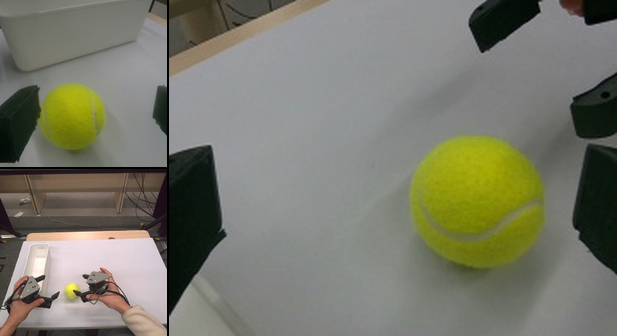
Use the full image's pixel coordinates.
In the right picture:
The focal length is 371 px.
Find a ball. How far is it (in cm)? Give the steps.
Position in the image: (476, 201)
Edge pixels: (409, 201), (543, 201)
Size in pixels = 543 - 409 = 134 px
Physical size: about 6.2 cm
Depth = focal length * physical size / size in pixels = 371 * 6.2 / 134 = 17.2 cm
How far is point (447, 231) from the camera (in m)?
0.169
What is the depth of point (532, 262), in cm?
20.5
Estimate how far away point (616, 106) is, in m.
0.137
